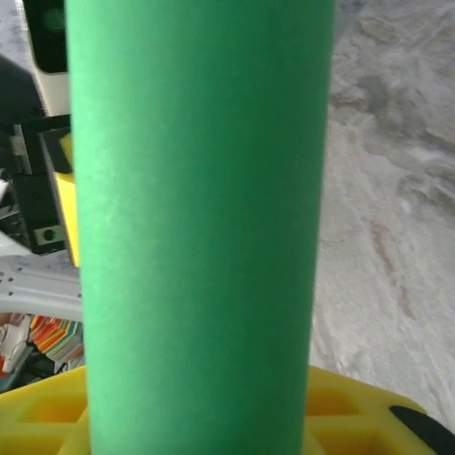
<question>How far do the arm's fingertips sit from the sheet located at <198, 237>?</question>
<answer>57mm.</answer>
